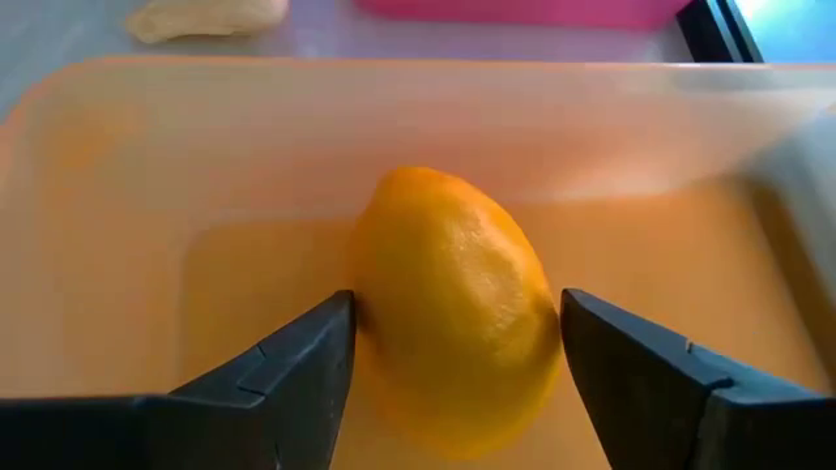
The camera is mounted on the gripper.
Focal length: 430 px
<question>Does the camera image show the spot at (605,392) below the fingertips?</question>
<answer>yes</answer>
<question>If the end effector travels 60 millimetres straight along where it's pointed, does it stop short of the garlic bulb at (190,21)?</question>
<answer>yes</answer>
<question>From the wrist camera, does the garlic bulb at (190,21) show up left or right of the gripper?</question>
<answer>left</answer>
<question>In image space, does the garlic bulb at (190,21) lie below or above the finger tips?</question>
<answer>above</answer>
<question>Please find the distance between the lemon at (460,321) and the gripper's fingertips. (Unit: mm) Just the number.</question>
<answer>14</answer>
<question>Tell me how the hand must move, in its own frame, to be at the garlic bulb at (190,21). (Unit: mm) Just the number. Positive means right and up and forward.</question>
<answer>[-100, 76, 81]</answer>
